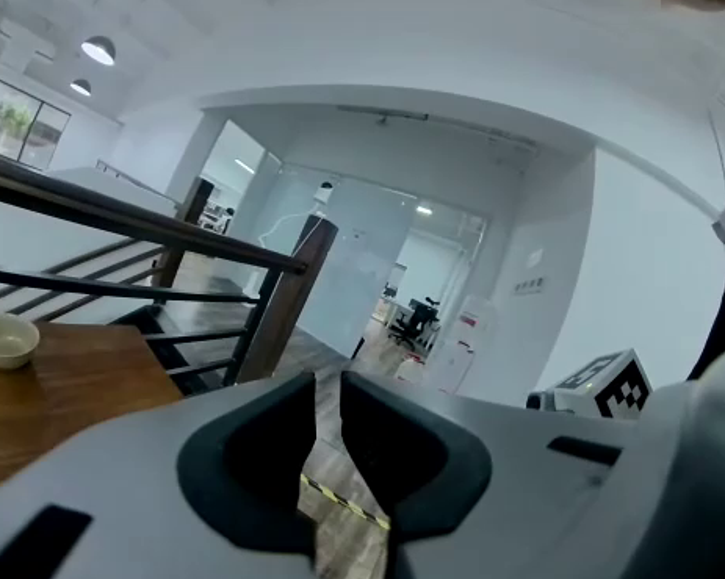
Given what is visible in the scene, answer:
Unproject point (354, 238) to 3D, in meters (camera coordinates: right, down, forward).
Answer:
(-0.107, -0.748, 3.426)

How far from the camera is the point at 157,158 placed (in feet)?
7.578

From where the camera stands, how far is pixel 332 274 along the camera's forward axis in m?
3.482

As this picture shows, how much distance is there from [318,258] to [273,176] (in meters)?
3.450

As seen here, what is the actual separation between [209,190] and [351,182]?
7.320 feet

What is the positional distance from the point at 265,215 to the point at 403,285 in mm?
2995

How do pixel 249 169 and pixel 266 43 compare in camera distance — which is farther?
pixel 249 169

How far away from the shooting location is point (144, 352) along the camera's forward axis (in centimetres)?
41.5

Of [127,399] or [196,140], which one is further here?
[196,140]

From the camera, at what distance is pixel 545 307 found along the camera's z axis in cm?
119.9

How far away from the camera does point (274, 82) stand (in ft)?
4.717

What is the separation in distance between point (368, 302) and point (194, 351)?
88.39 inches

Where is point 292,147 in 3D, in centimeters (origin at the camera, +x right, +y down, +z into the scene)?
(-119.1, -248.2, 356.7)

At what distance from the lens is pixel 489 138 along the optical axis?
2613mm

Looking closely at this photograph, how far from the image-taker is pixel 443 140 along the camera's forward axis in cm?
279.4

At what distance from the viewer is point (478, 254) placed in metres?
2.830

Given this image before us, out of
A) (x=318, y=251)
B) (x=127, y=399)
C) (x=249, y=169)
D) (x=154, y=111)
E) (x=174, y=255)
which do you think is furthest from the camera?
(x=249, y=169)
